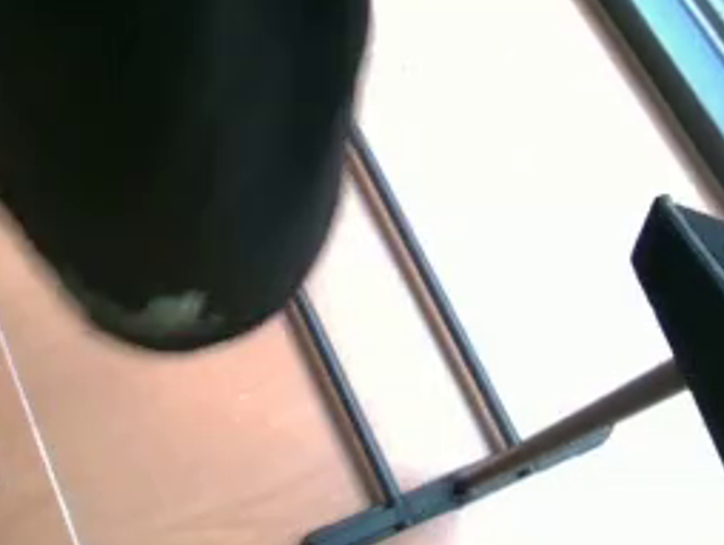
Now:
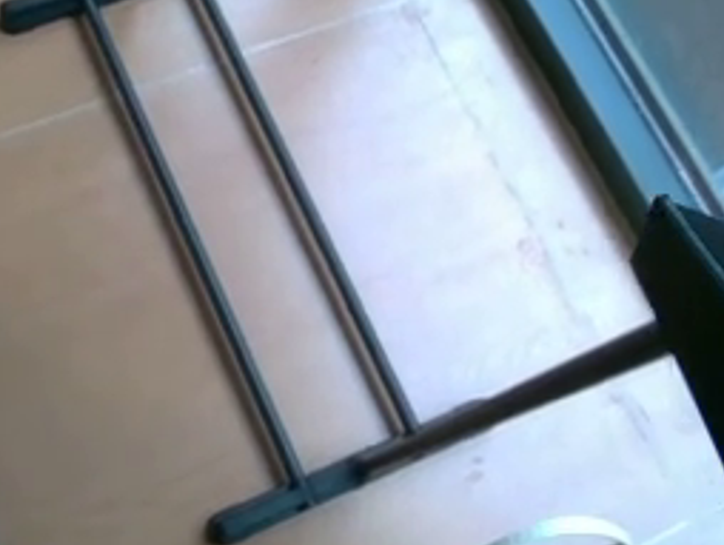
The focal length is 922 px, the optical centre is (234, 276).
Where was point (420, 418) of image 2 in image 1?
[522, 434]
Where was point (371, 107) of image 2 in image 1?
[463, 113]
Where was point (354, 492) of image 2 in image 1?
[454, 511]
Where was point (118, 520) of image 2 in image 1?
[209, 540]
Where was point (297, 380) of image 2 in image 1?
[391, 396]
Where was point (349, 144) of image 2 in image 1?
[440, 152]
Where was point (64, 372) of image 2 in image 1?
[153, 390]
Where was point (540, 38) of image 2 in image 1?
[640, 34]
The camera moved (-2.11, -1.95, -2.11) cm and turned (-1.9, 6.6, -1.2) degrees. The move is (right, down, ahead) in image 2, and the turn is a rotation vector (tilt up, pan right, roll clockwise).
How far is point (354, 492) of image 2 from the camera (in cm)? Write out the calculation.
In image 1: (454, 511)
Lens distortion: small
With the camera's turn undone = (454, 511) rotated by (1.9, -6.6, 1.2) degrees = (339, 478)
Shift in x = 339 - 354 = -15 px
Pixels from centre = 339 - 234 = 105 px
Depth = (focal length · move right - pixels from centre · move ahead) / shift = (922 · (-2.11) - 105 · (-2.11)) / (-15) = (-1945.42 - (-221.55)) / (-15) = -1723.87 / (-15) = 114.9 cm
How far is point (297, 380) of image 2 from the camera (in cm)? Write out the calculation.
In image 1: (391, 396)
Lens distortion: small
With the camera's turn undone = (391, 396) rotated by (1.9, -6.6, 1.2) degrees = (281, 366)
Shift in x = 281 - 297 = -16 px
Pixels from centre = 281 - 234 = 47 px
Depth = (focal length · move right - pixels from centre · move ahead) / shift = (922 · (-2.11) - 47 · (-2.11)) / (-16) = (-1945.42 - (-99.17)) / (-16) = -1846.25 / (-16) = 115.4 cm
